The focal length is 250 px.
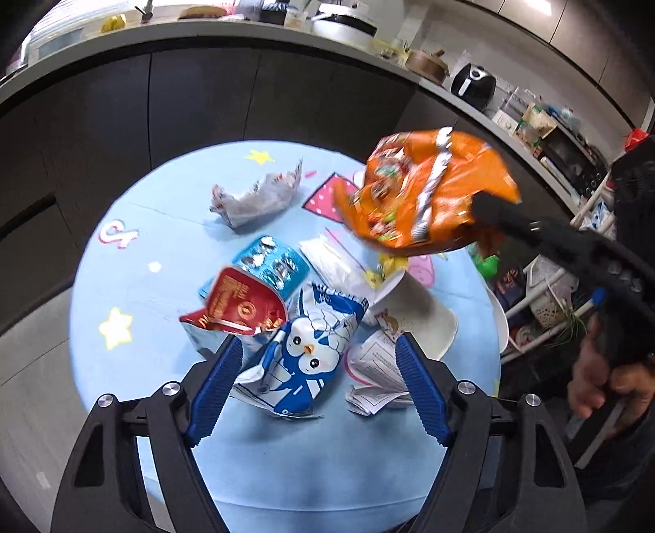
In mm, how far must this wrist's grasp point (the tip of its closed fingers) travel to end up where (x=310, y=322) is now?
39

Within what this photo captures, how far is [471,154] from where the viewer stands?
14.8 centimetres

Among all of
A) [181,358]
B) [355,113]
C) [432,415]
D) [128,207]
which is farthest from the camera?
[355,113]

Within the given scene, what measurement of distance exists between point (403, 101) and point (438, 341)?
1500mm

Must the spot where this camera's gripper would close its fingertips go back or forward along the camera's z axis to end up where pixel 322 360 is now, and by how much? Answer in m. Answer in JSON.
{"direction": "forward", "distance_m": 0.031}

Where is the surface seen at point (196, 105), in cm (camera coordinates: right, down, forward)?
(-36.8, -50.2, 54.7)

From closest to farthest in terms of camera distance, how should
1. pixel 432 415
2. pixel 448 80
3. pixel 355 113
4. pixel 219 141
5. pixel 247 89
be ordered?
pixel 432 415 → pixel 247 89 → pixel 219 141 → pixel 355 113 → pixel 448 80

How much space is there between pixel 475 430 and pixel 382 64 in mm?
1308

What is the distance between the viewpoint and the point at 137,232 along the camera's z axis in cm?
22.5

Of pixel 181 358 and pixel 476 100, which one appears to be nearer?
pixel 181 358

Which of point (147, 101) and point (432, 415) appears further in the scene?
point (147, 101)

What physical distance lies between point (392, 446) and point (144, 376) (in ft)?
0.724

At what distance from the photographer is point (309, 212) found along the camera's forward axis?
0.326 meters

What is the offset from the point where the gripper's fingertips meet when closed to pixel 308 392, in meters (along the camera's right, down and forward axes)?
(-0.009, 0.045, 0.028)

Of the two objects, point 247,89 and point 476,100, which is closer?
point 247,89

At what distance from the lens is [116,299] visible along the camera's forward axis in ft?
0.583

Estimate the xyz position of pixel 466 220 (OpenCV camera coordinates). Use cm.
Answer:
(8.2, -3.1, 12.3)

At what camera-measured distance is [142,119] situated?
1.502 ft

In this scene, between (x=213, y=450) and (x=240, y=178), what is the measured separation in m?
0.328

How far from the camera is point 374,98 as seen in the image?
39.72 inches

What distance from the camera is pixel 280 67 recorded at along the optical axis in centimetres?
61.4

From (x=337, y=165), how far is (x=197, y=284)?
33.0 centimetres

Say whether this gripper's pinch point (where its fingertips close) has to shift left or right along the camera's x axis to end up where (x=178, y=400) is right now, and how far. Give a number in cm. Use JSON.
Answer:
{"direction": "left", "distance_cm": 4.6}

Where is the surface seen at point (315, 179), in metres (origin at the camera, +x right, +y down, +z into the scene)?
(-0.009, -0.153, 0.380)

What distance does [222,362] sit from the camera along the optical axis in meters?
0.091

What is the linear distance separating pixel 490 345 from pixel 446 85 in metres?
1.733

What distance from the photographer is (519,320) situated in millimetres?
856
